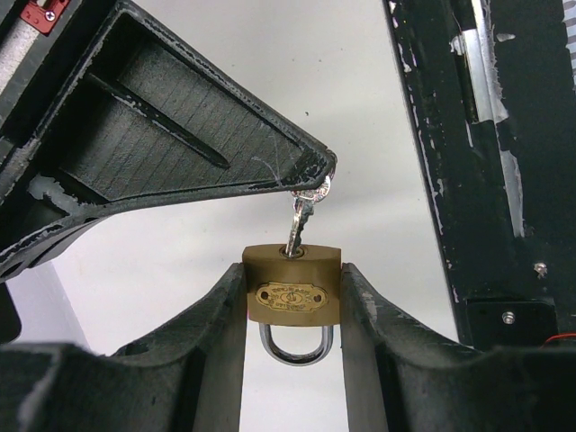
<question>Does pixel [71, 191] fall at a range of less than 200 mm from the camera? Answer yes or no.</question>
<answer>yes</answer>
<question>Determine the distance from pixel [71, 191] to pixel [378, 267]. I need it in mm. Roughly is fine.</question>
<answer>Somewhere around 319 mm.</answer>
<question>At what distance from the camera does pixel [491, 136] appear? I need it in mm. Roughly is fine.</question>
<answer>301 mm.</answer>
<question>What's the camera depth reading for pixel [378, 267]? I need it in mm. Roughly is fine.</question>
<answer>Roughly 394 mm from the viewpoint.</answer>
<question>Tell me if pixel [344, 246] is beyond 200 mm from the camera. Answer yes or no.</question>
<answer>yes</answer>
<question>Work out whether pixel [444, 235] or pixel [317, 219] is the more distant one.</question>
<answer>Pixel [317, 219] is the farther one.</answer>
